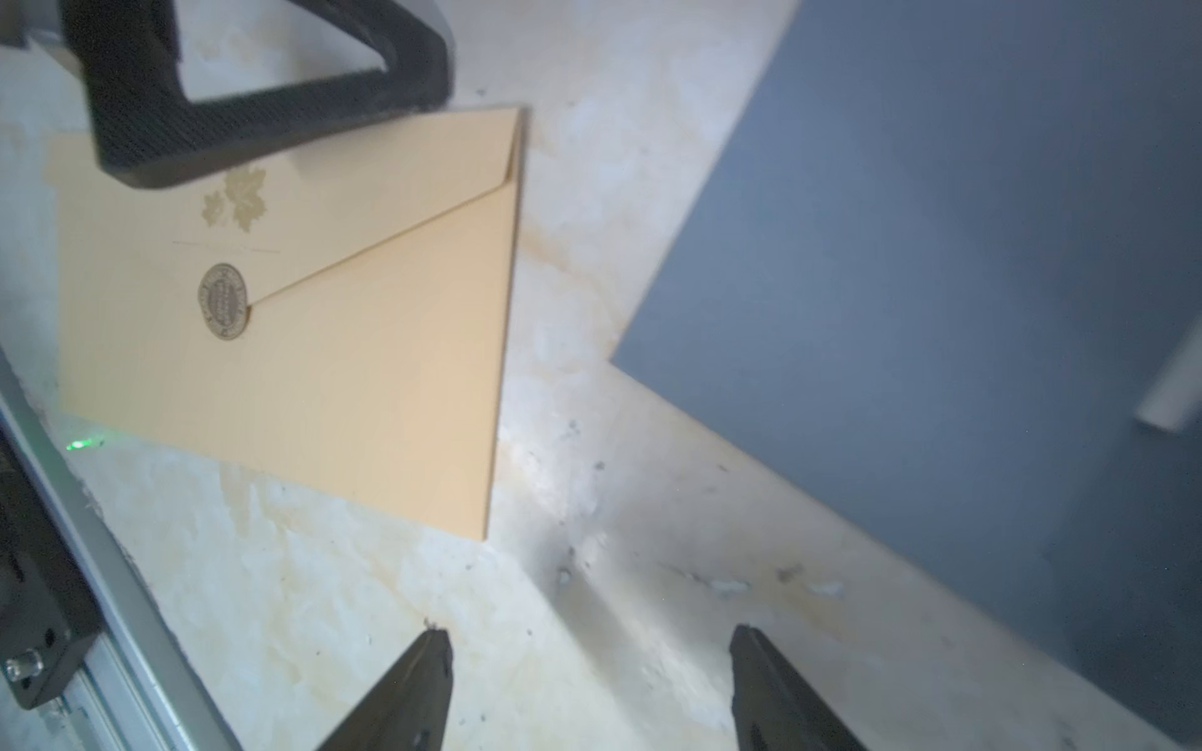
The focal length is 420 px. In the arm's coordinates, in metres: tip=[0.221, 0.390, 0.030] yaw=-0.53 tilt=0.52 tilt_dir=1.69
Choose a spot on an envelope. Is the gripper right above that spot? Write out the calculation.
Envelope: pixel (360, 228)
Spot straight below the gripper: (614, 604)
Error right in the picture ≈ -0.079 m
Error up in the picture ≈ 0.095 m
Picture right, in the arm's axes = (cos(yaw), sin(yaw)) = (cos(-0.53), sin(-0.53)) = (0.863, -0.506)
Picture up, in the arm's axes = (-sin(yaw), cos(yaw)) = (0.506, 0.863)
Move = error right · picture right + error up · picture up = -0.079 · (0.863, -0.506) + 0.095 · (0.506, 0.863) = (-0.020, 0.122) m
Target = tip + move = (0.221, 0.390) + (-0.020, 0.122) = (0.201, 0.512) m
Length of the move = √((-0.020)² + 0.122²) = 0.124 m
Lined up (within 0.02 m)? 0.124 ≥ 0.02, so no
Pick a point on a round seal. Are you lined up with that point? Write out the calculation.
Round seal: pixel (223, 288)
Spot straight below the gripper: (614, 604)
Error right in the picture ≈ -0.142 m
Error up in the picture ≈ 0.082 m
Picture right, in the arm's axes = (cos(yaw), sin(yaw)) = (cos(-0.53), sin(-0.53)) = (0.863, -0.506)
Picture up, in the arm's axes = (-sin(yaw), cos(yaw)) = (0.506, 0.863)
Move = error right · picture right + error up · picture up = -0.142 · (0.863, -0.506) + 0.082 · (0.506, 0.863) = (-0.081, 0.143) m
Target = tip + move = (0.221, 0.390) + (-0.081, 0.143) = (0.140, 0.533) m
Length of the move = √((-0.081)² + 0.143²) = 0.164 m
Lined up (within 0.02 m)? 0.164 ≥ 0.02, so no
